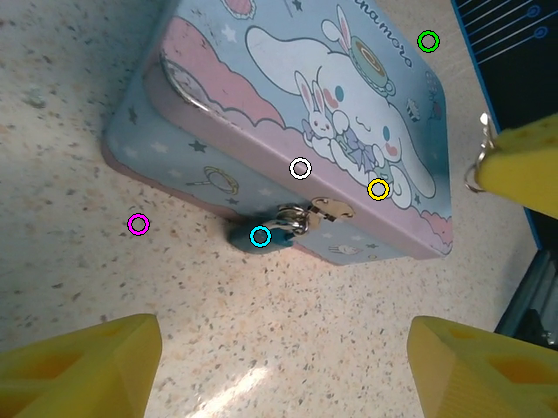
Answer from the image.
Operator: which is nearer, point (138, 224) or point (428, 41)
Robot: Point (138, 224)
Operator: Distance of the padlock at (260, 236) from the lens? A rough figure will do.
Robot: 7 in
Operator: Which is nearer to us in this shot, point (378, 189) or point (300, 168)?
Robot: Point (300, 168)
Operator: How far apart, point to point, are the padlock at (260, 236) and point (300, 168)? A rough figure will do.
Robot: 2 in
